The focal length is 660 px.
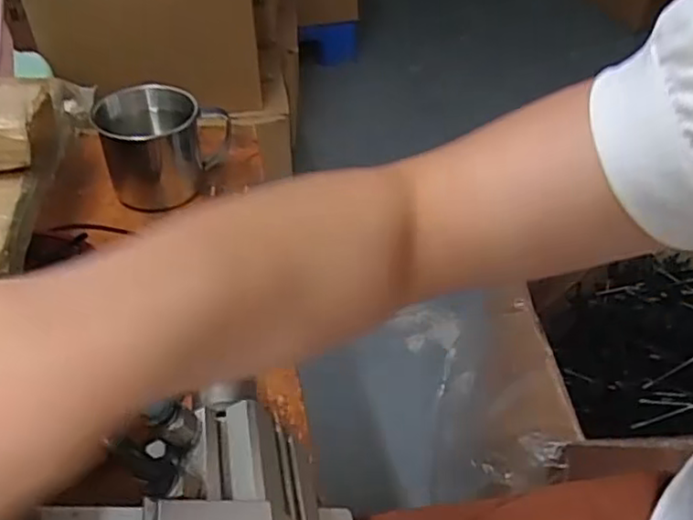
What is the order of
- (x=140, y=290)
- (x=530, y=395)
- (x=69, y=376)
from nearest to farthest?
(x=69, y=376) < (x=140, y=290) < (x=530, y=395)

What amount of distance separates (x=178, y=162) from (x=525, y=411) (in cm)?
48.2

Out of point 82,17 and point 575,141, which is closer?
point 575,141

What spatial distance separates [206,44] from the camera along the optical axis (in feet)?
4.499

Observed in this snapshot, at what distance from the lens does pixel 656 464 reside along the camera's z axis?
0.655 metres

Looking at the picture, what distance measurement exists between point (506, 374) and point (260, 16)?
1.420 m

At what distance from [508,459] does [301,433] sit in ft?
1.493

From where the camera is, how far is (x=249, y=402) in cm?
25.7

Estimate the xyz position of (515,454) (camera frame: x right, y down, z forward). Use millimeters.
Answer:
(187, 215, 729)

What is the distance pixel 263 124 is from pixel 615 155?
51.14 inches

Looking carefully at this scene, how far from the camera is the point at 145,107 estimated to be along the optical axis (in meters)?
0.498

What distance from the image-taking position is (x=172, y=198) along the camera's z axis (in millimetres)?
505

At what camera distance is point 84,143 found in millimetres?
529

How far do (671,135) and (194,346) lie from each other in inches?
6.70

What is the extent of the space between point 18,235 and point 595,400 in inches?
28.90

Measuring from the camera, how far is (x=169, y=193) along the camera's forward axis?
1.654 ft

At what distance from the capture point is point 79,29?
4.200 ft

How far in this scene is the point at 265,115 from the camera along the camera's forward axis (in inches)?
58.48

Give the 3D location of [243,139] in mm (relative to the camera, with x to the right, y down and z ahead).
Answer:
(-89, -104, 571)

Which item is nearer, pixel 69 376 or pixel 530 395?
pixel 69 376

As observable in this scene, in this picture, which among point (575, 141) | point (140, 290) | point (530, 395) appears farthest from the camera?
point (530, 395)

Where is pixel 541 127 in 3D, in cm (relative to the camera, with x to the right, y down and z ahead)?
(7.7, -5.2, 25.9)
